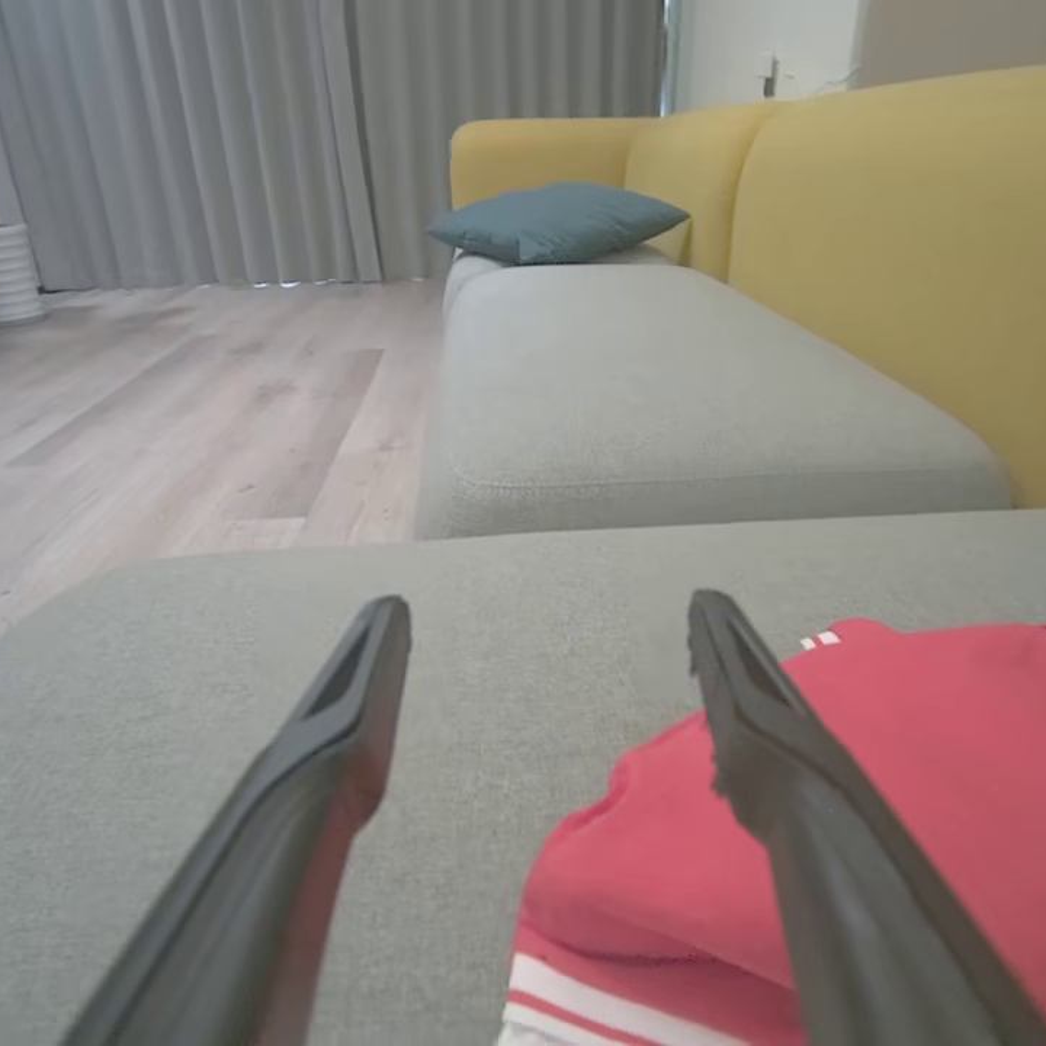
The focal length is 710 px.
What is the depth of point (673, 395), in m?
0.721
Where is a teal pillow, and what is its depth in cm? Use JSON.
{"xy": [567, 223], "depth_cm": 159.9}
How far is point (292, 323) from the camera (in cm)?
271.5
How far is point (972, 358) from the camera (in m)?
0.759
